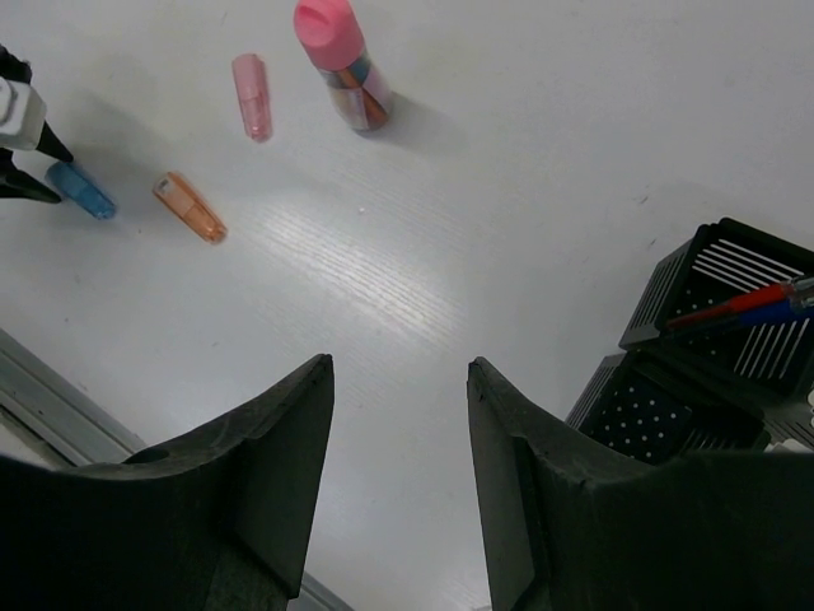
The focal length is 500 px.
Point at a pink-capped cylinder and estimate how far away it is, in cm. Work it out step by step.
Pixel: (326, 26)
Endpoints: (321, 72), (365, 51)
Size in the image = sqrt((365 - 321)^2 + (72 - 51)^2) = 49 px
Actual size ≈ 3.5 cm
Distance from the camera = focal length * actual size / size in the image = 500 * 3.5 / 49 = 35.7 cm
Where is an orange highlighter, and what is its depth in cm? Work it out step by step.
Pixel: (173, 190)
Endpoints: (160, 177), (223, 240)
Size in the image = sqrt((223 - 160)^2 + (240 - 177)^2) = 89 px
Actual size ≈ 8.6 cm
Distance from the camera = focal length * actual size / size in the image = 500 * 8.6 / 89 = 48.3 cm
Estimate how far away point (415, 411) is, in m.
0.41
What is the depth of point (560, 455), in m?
0.08
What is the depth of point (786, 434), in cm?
26.5
